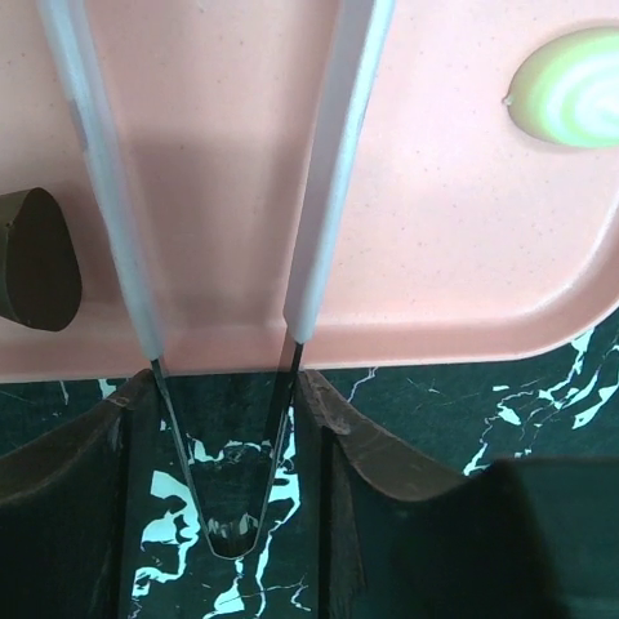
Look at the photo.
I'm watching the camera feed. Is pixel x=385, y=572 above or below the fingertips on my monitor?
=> Pixel x=385, y=572 appears below the fingertips in the 2D image.
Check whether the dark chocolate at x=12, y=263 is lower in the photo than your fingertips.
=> No.
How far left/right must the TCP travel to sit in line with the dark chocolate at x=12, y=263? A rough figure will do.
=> Just about 4 cm left.
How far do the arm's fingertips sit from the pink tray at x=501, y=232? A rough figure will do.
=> About 9 cm straight-line.
